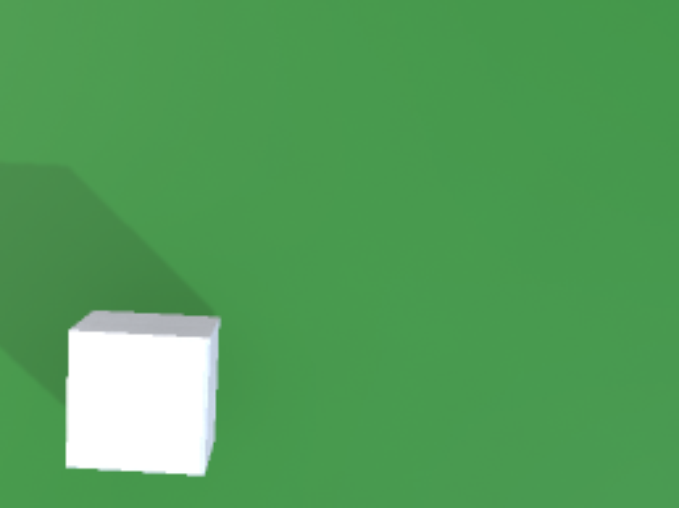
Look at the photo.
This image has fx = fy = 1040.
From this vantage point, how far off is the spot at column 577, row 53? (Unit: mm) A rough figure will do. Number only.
215
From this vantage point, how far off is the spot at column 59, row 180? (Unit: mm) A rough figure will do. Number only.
213
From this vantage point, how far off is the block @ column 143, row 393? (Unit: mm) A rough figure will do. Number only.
191
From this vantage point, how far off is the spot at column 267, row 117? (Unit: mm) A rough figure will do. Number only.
214
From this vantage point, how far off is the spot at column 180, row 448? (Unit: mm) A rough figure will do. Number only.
192
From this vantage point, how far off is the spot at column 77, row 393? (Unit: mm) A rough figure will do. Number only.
190
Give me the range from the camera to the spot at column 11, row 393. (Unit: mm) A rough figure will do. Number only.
217
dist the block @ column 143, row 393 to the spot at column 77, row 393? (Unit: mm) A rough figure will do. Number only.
12
